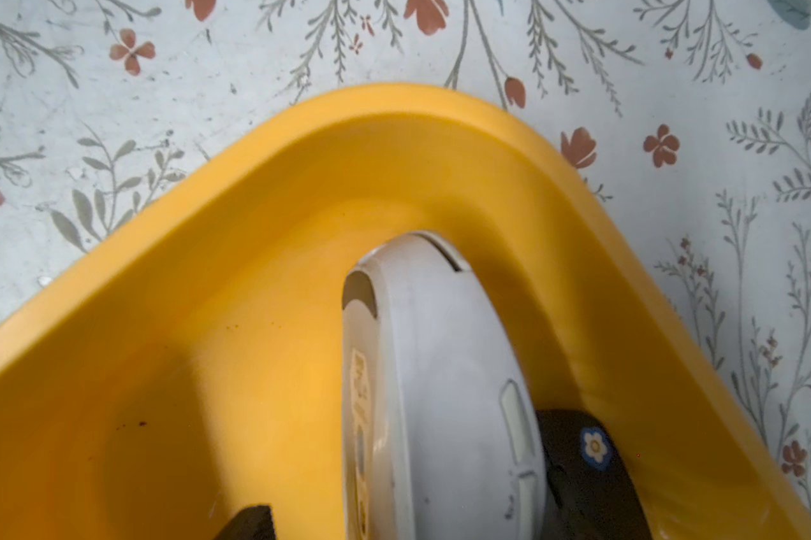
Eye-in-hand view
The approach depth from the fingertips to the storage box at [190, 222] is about 0.010 m.
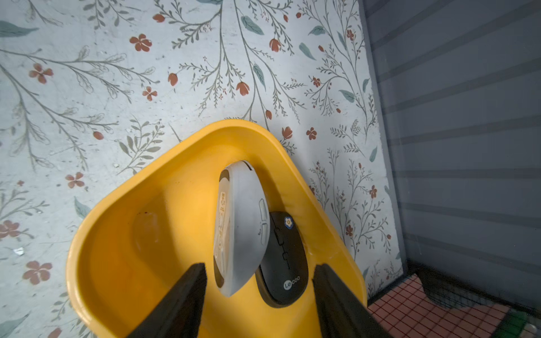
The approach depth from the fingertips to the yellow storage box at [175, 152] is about 0.057 m.
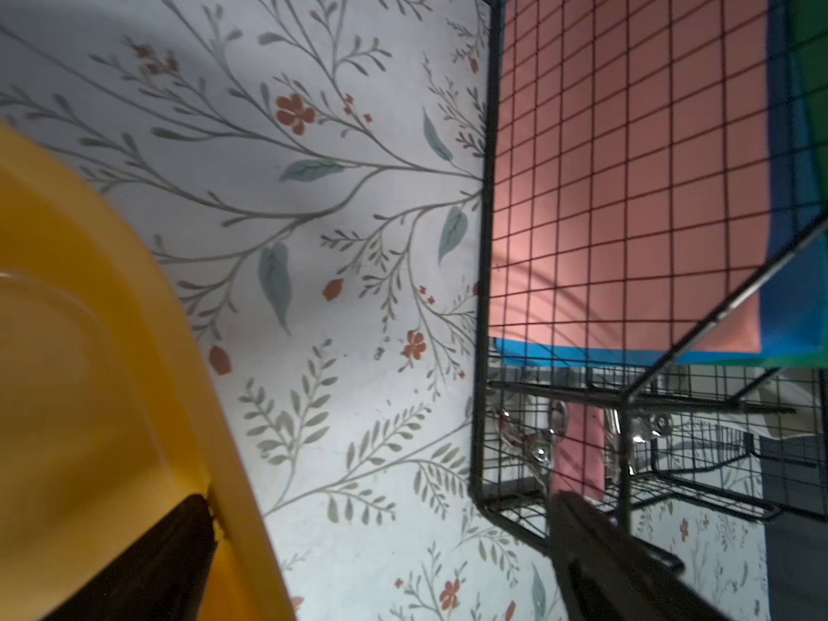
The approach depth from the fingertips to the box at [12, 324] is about 0.022 m.
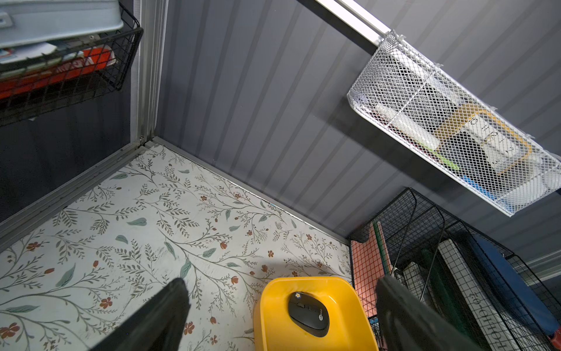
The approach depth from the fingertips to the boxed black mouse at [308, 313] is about 0.175 m.
